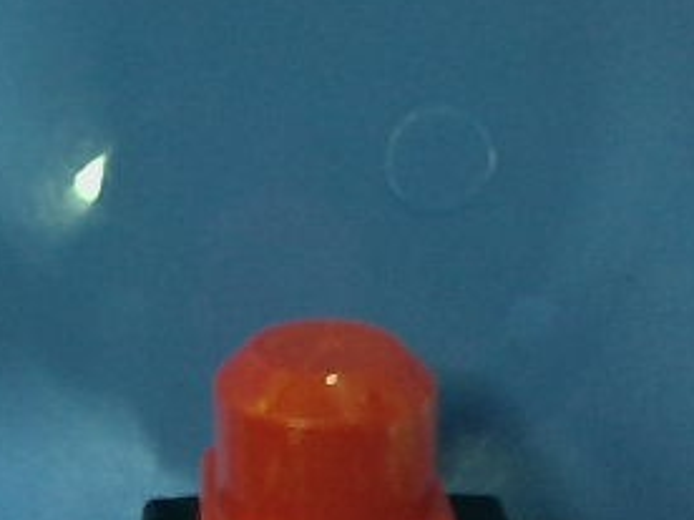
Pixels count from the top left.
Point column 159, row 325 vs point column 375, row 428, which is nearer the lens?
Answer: point column 375, row 428
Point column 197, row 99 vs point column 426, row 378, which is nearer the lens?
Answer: point column 426, row 378
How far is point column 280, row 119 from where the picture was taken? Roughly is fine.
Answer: about 17 cm
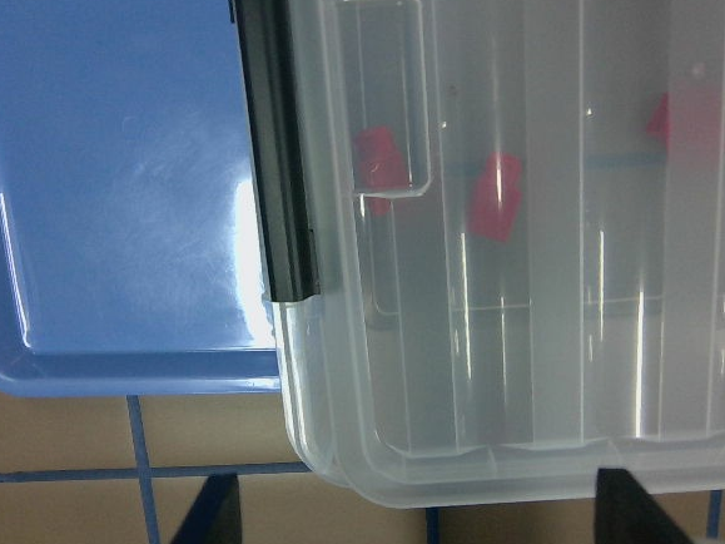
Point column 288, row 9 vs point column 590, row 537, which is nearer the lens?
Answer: point column 288, row 9
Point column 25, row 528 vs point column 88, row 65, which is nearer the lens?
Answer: point column 88, row 65
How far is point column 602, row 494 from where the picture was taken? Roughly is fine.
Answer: about 14 cm
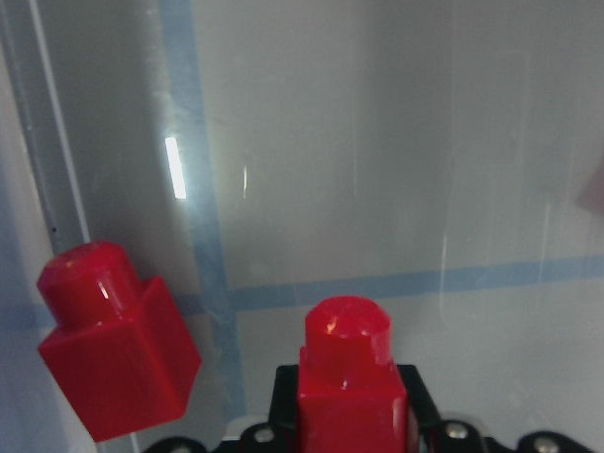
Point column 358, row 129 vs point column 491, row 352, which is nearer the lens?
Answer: point column 358, row 129
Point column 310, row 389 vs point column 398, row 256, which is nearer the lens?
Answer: point column 310, row 389
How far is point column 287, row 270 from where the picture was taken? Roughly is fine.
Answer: about 17 cm
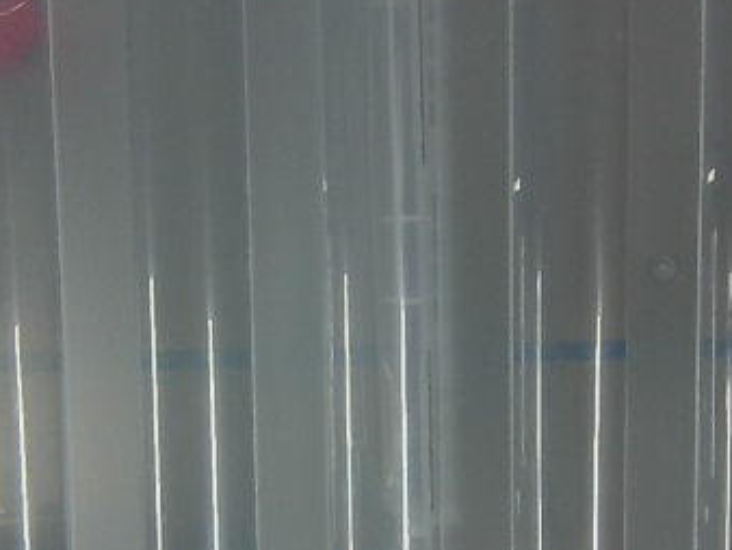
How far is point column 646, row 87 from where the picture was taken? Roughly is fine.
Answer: about 51 cm
